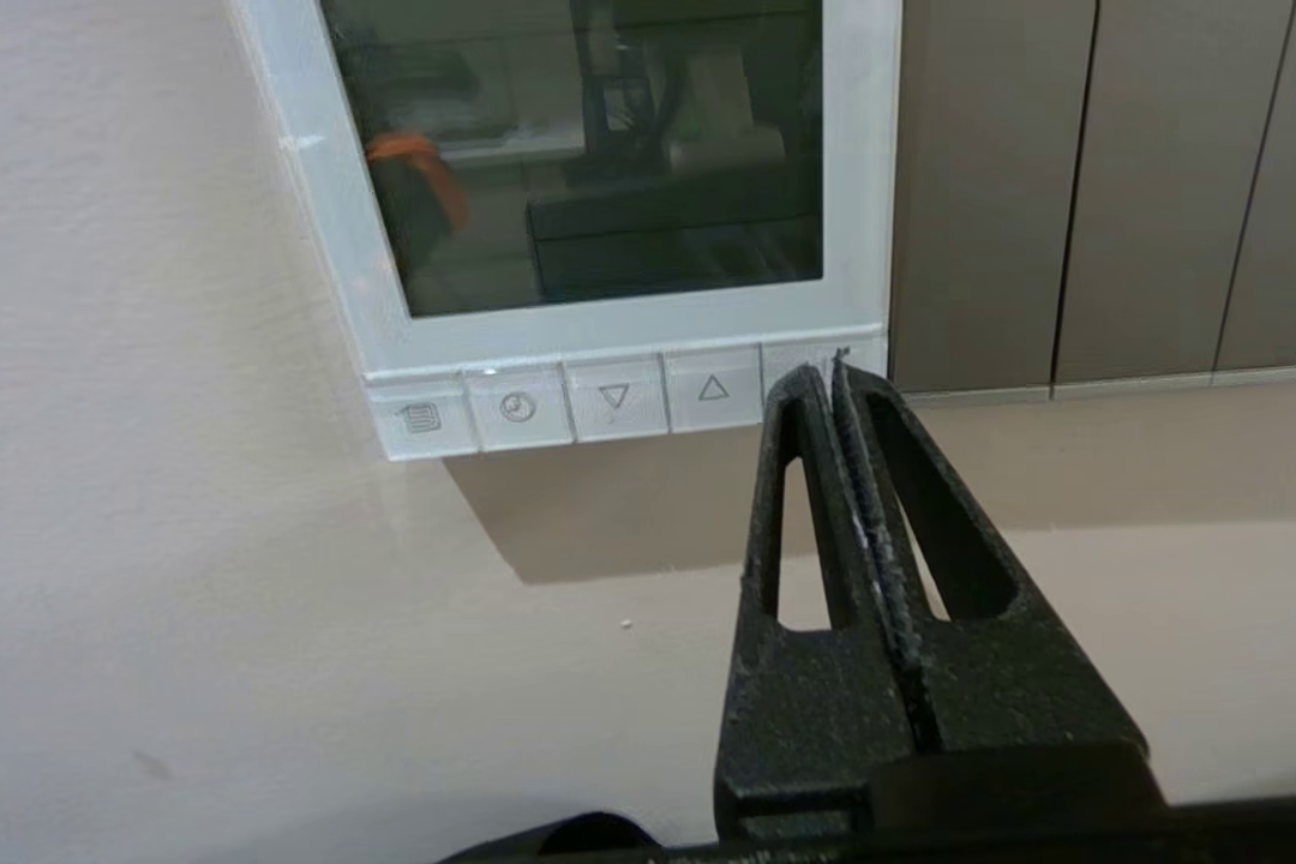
The buttons is approximately 15 millimetres in width.
The camera is separated from the wall control panel by 110 millimetres.
Going straight from the wall control panel to the buttons covers 42 millimetres.
